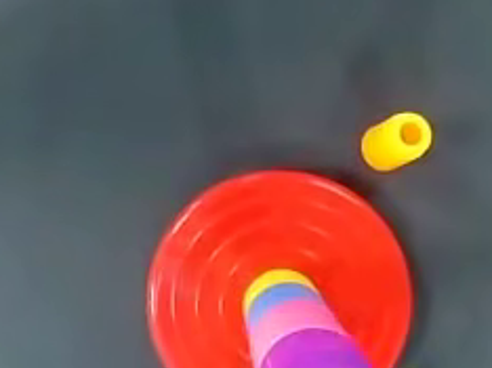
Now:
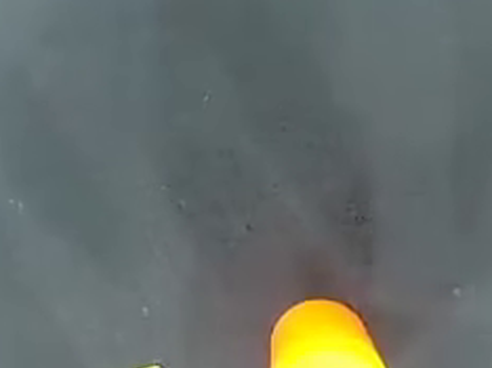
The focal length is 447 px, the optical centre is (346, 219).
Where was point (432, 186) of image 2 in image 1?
[457, 103]
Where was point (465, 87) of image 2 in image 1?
[485, 70]
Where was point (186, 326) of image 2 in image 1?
[330, 115]
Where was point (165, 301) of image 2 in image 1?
[325, 100]
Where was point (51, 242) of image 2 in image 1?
[273, 51]
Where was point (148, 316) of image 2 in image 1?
[313, 103]
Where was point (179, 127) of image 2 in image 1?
[360, 31]
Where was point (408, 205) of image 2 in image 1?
[445, 106]
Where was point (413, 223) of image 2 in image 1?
[444, 114]
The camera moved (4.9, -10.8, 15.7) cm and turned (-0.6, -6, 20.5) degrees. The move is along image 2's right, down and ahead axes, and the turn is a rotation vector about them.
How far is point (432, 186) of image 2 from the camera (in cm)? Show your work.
Match in image 1: (457, 103)
Lens distortion: too large to triangulate
Depth ≈ 15.1 cm
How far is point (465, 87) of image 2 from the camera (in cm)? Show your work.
Match in image 1: (485, 70)
Lens distortion: too large to triangulate
Depth ≈ 15.4 cm
